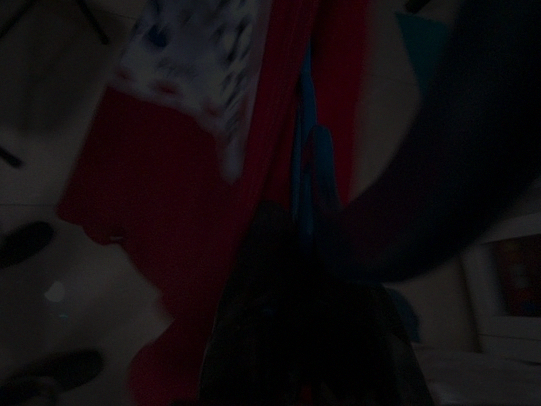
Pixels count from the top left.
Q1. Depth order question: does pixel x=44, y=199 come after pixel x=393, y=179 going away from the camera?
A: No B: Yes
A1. B

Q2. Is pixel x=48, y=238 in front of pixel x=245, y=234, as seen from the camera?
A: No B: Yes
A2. A

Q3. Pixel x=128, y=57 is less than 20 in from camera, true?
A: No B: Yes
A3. B

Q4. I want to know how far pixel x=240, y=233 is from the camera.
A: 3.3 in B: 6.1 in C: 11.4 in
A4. A

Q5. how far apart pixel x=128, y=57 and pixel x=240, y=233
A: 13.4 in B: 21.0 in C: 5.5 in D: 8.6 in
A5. D

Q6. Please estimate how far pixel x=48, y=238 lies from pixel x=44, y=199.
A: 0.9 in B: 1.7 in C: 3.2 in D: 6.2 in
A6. C

